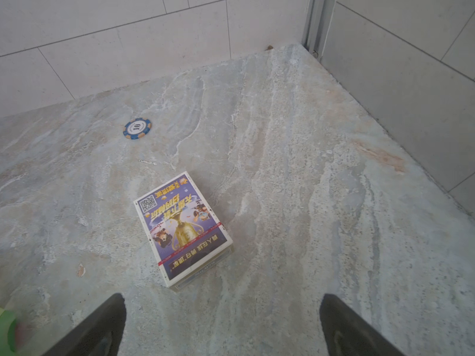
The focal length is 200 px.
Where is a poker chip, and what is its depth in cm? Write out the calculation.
Position in the image: (136, 128)
Opposite edges: (124, 135), (150, 121)
Size in pixels = sqrt((150 - 124)^2 + (135 - 121)^2) = 30 px
Actual size ≈ 4.1 cm
Distance from the camera = focal length * actual size / size in pixels = 200 * 4.1 / 30 = 27.3 cm
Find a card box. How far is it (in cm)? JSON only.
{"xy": [184, 229], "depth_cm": 17.3}
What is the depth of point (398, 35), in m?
0.242
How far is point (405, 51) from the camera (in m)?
0.238
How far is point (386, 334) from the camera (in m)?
0.134
